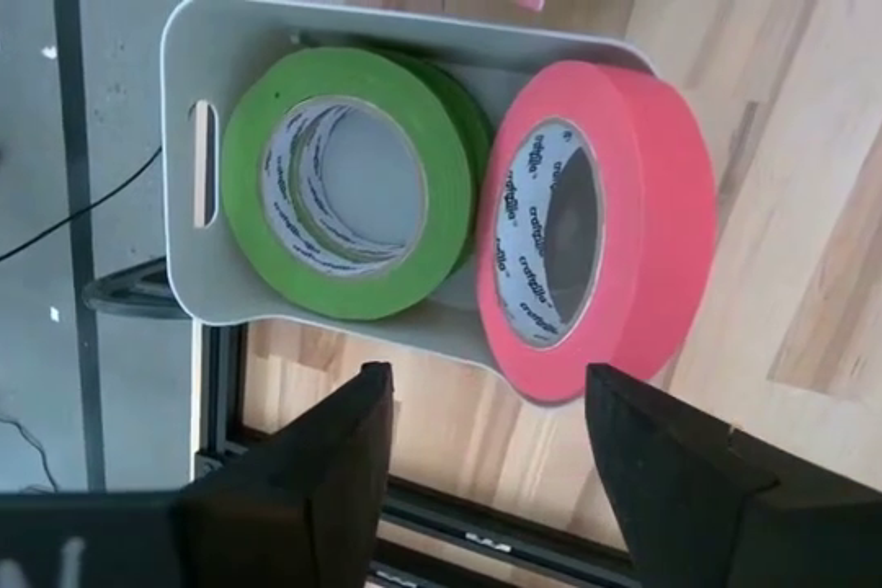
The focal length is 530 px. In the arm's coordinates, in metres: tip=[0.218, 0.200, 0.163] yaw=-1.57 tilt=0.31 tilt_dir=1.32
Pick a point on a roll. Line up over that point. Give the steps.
Roll: pixel (601, 111)
Spot straight below the gripper: (548, 289)
Error right in the picture ≈ 0.015 m
Error up in the picture ≈ 0.059 m
Picture right, in the arm's axes = (cos(yaw), sin(yaw)) = (cos(-1.57), sin(-1.57)) = (0.001, -1.000)
Picture up, in the arm's axes = (-sin(yaw), cos(yaw)) = (1.000, 0.001)
Move = error right × picture right + error up × picture up = 0.015 × (0.001, -1.000) + 0.059 × (1.000, 0.001) = (0.059, -0.015) m
Target = tip + move = (0.218, 0.200) + (0.059, -0.015) = (0.277, 0.185) m
Distance to move = √(0.059² + (-0.015)²) = 0.061 m
Lined up before the move (within 0.02 m)? 0.061 ≥ 0.02, so no
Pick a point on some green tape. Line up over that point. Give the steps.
Green tape: pixel (355, 74)
Spot straight below the gripper: (548, 289)
Error right in the picture ≈ -0.086 m
Error up in the picture ≈ 0.079 m
Picture right, in the arm's axes = (cos(yaw), sin(yaw)) = (cos(-1.57), sin(-1.57)) = (0.001, -1.000)
Picture up, in the arm's axes = (-sin(yaw), cos(yaw)) = (1.000, 0.001)
Move = error right × picture right + error up × picture up = -0.086 × (0.001, -1.000) + 0.079 × (1.000, 0.001) = (0.079, 0.086) m
Target = tip + move = (0.218, 0.200) + (0.079, 0.086) = (0.297, 0.286) m
Distance to move = √(0.079² + 0.086²) = 0.117 m
Lined up before the move (within 0.02 m)? 0.117 ≥ 0.02, so no
